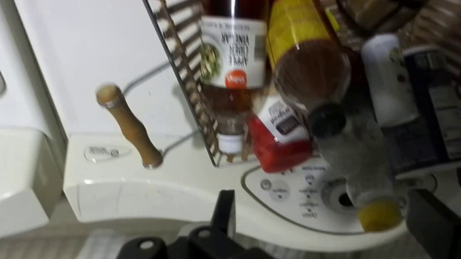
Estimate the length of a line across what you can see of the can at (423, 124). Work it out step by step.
Physical span ≈ 13.7 cm
Edge pixels: (405, 50), (435, 171)
Span in pixels = sqrt((435 - 405)^2 + (171 - 50)^2) = 125 px
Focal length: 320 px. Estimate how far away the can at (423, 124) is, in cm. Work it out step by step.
Depth = focal length * physical span / span in pixels = 320 * 13.7 / 125 = 35.1 cm
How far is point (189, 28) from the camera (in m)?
0.33
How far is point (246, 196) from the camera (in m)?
0.51
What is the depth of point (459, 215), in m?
0.93
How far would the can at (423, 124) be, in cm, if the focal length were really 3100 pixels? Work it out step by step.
Depth = focal length * physical span / span in pixels = 3100 * 13.7 / 125 = 339.8 cm
